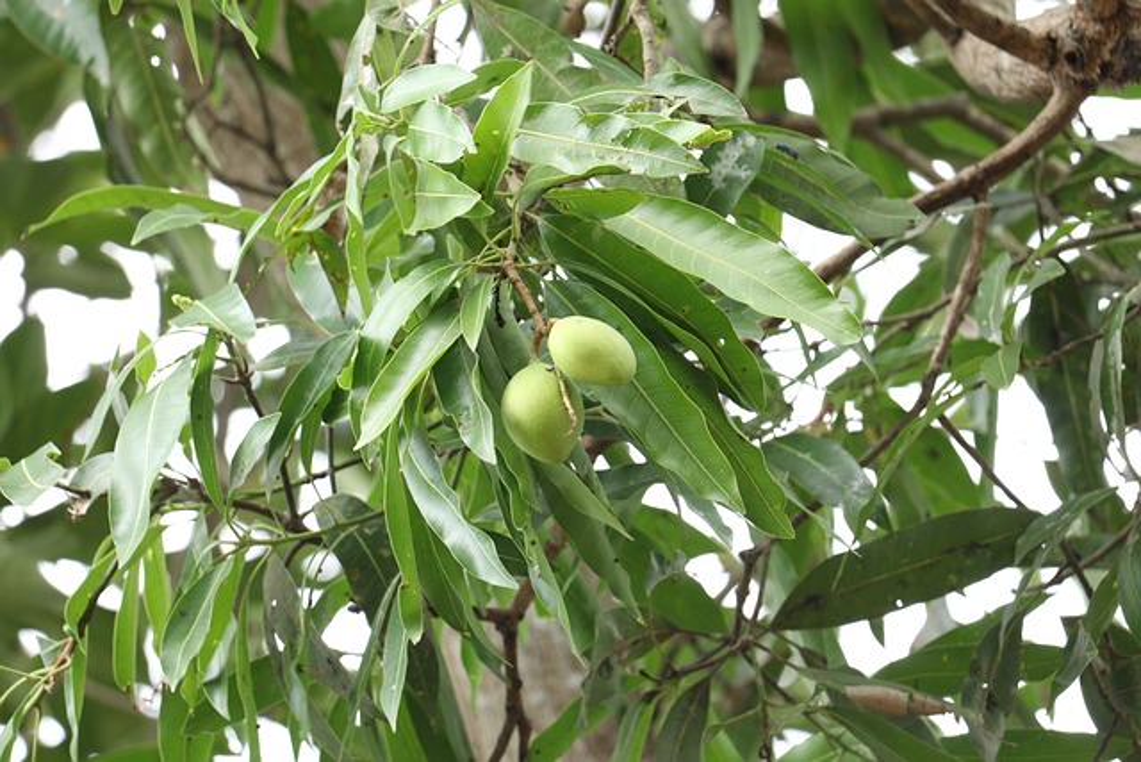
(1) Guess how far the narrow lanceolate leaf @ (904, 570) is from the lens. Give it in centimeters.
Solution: 187.5 cm
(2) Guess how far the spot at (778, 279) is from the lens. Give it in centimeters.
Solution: 140.8 cm
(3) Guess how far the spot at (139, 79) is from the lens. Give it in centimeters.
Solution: 243.8 cm
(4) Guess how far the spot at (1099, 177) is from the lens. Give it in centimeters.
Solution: 222.2 cm
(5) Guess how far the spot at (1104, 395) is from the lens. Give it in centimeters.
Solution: 180.9 cm
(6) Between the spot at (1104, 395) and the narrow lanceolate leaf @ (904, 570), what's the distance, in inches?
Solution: 8.2 in
